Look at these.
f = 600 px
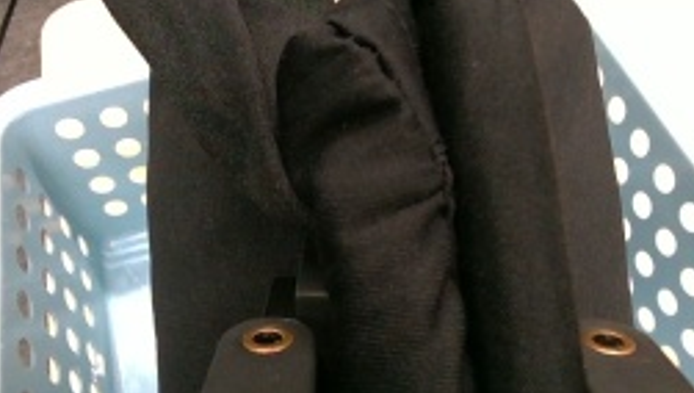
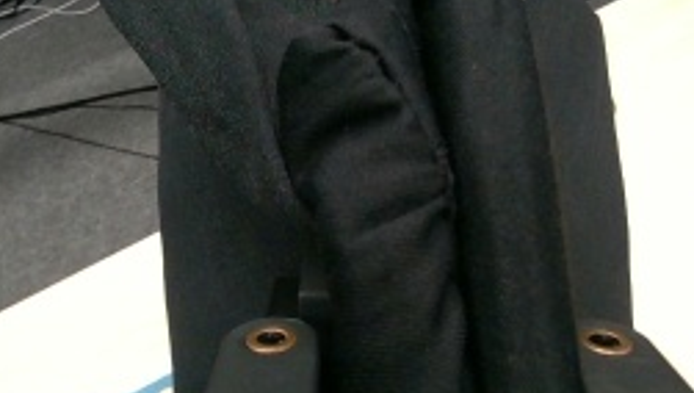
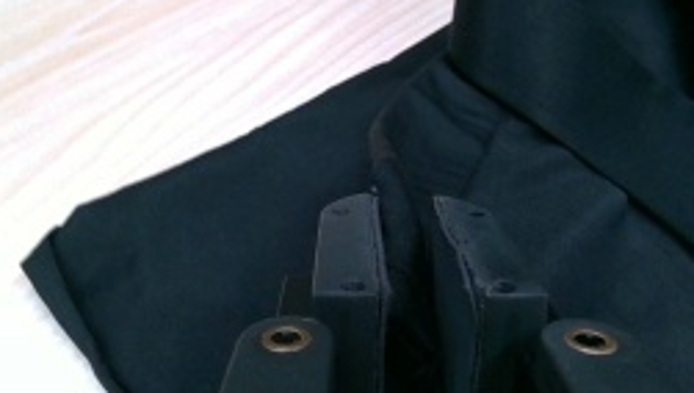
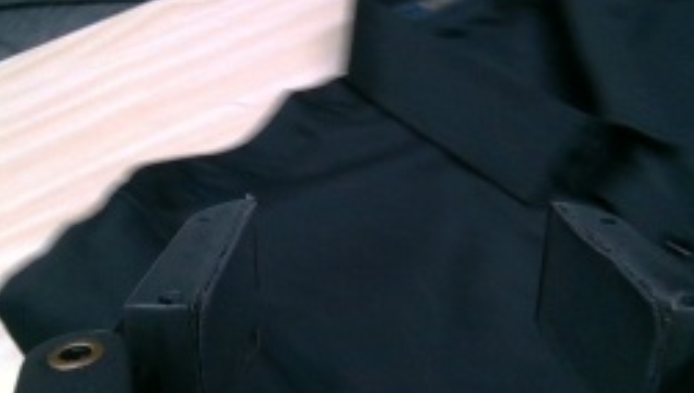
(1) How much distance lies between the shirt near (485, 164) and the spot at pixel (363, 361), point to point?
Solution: 10 centimeters.
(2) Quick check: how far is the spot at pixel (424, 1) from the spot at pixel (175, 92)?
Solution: 14 centimeters.
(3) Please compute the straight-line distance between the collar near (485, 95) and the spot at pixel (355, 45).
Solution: 7 centimeters.
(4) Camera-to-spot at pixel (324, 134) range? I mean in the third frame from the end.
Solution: 9 centimeters.
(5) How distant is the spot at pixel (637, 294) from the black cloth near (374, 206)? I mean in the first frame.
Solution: 17 centimeters.
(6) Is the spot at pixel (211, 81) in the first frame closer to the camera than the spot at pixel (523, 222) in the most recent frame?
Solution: Yes.
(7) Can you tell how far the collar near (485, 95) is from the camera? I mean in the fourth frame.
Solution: 27 centimeters.
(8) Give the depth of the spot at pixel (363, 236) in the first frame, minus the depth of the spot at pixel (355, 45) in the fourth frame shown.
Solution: -23 centimeters.
